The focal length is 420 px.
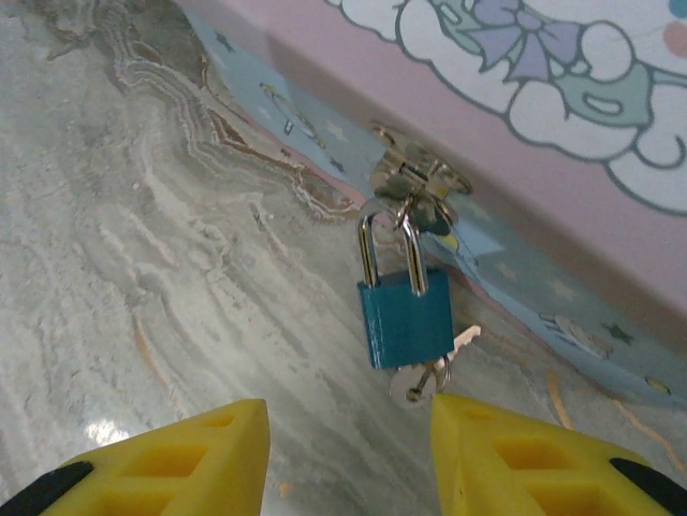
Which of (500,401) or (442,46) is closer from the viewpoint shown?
(442,46)

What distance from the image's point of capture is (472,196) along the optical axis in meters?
0.074

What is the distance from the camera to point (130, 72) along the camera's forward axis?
0.164m

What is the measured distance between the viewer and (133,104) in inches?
6.30

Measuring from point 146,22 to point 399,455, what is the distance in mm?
188

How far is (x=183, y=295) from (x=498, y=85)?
116mm

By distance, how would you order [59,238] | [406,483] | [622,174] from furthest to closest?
[59,238] → [406,483] → [622,174]

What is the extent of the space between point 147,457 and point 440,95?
7.7 centimetres

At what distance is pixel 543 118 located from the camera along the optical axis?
63 millimetres

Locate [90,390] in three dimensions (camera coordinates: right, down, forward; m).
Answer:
(-0.083, 0.044, 0.136)

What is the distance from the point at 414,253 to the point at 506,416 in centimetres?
4.2

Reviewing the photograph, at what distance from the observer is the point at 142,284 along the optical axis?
0.468 feet

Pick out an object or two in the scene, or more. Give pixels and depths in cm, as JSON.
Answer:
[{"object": "metal hasp", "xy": [417, 181], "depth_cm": 8.5}, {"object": "silver key", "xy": [427, 376], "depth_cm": 12.7}, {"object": "padlock", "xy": [406, 319], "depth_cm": 11.5}, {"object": "pale blue cartoon tin", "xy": [558, 97], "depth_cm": 6.4}]

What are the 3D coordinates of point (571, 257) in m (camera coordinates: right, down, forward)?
(0.036, 0.000, 0.067)

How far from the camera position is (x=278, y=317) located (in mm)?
136

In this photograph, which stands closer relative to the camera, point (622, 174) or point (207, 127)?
point (622, 174)

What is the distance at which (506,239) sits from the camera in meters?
0.080

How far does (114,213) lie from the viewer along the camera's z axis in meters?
0.150
